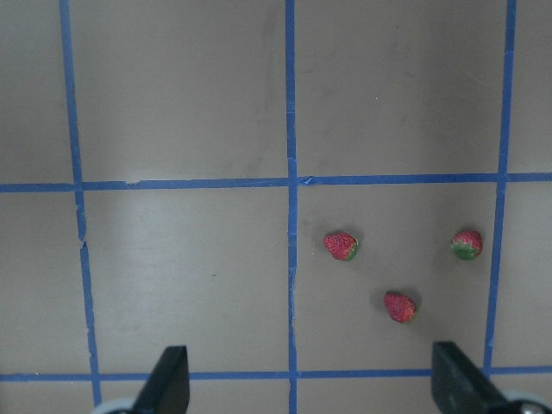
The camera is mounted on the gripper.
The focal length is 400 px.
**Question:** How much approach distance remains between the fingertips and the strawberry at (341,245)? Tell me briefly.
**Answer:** 27.8 centimetres in the pointing direction.

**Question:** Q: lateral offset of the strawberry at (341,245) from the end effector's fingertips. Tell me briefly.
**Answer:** 5.6 centimetres to the right, approximately.

